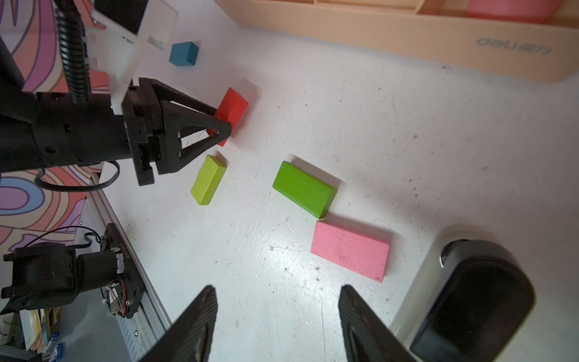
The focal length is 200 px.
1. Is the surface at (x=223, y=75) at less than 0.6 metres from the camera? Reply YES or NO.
YES.
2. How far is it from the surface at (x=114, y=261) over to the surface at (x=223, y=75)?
It's about 0.370 metres.
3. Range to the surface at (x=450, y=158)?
Roughly 0.151 metres from the viewpoint.
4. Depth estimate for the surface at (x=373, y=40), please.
I'd estimate 0.163 metres.
